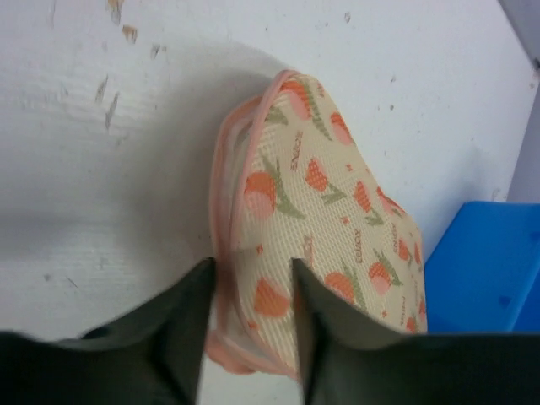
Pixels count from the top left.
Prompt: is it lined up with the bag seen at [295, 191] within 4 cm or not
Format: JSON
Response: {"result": true}

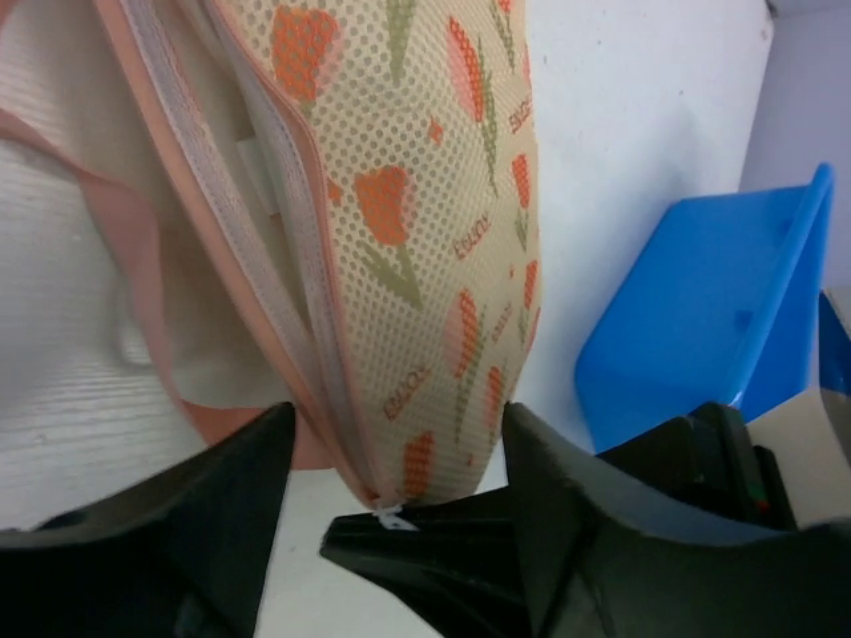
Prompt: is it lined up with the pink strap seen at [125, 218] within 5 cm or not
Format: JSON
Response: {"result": false}

